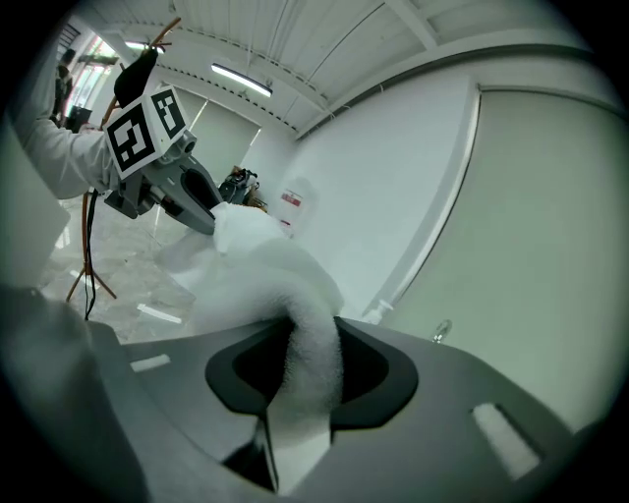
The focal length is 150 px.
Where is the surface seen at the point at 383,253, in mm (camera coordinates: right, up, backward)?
(284, -34, -594)

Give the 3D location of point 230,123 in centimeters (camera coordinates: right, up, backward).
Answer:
(-220.7, 314.1, -281.5)

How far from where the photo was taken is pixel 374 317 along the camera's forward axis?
17.49 inches

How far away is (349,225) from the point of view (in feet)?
2.748

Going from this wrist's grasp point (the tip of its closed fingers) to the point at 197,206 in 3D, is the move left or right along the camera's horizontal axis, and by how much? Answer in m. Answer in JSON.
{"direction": "left", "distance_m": 0.142}

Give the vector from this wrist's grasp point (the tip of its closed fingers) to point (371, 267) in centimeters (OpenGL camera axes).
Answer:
(24.5, -4.3, -51.6)

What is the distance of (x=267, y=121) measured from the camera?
3.101 m

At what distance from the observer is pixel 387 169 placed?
734 millimetres

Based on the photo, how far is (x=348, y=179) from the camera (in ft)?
3.331

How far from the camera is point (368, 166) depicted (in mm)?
882

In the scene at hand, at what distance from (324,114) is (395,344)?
2.957 m

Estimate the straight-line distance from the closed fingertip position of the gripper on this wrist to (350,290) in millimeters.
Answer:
603

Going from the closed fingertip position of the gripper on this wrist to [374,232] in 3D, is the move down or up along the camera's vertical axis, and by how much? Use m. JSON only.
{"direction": "up", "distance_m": 0.117}

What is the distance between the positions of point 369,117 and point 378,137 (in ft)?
1.609

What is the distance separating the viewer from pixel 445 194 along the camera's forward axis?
0.502 metres

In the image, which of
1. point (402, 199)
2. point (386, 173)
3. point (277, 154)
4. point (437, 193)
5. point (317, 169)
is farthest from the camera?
point (277, 154)

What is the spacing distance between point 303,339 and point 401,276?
626 millimetres

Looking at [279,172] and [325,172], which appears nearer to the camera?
[325,172]

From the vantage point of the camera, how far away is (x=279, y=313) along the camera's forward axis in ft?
0.293

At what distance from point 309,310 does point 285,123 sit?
4679 mm

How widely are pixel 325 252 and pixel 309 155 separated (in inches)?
76.34

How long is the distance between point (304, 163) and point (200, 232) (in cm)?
239.5

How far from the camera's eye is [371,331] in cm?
7.6

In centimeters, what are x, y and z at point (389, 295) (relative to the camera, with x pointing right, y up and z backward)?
(32.3, -21.9, -60.0)

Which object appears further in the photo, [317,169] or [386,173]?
[317,169]

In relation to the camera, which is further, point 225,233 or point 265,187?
point 265,187

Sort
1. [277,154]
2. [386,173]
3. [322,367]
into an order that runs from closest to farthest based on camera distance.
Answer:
[322,367]
[386,173]
[277,154]
